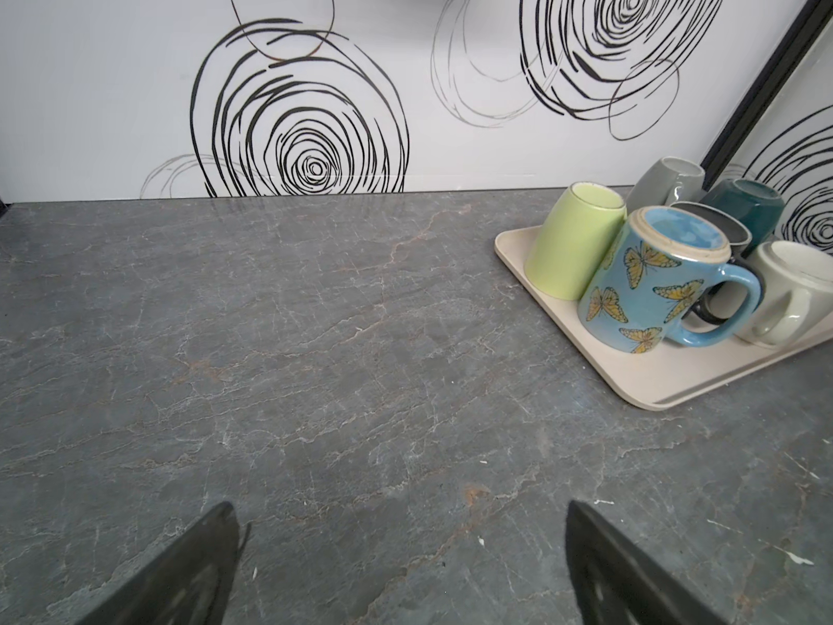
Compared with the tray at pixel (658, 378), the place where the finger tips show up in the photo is lower.
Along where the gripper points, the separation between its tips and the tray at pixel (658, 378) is 220 mm.
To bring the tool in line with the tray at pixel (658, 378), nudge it right.
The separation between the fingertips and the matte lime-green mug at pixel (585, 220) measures 356 mm.
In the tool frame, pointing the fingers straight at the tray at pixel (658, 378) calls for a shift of 253 mm right and 121 mm down.
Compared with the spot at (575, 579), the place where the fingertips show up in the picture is higher.
